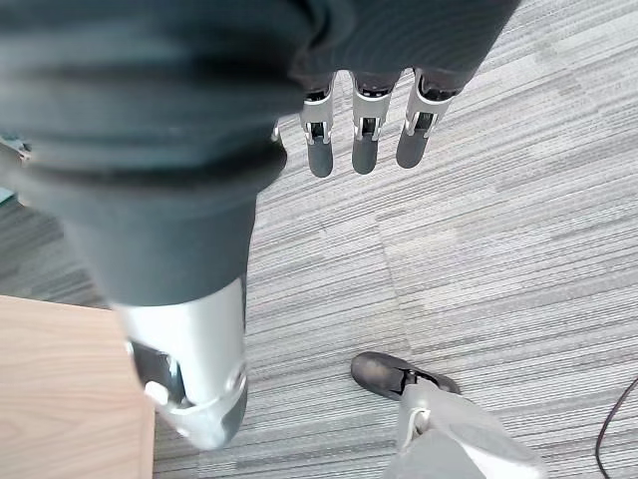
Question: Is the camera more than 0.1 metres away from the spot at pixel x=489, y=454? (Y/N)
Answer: Y.

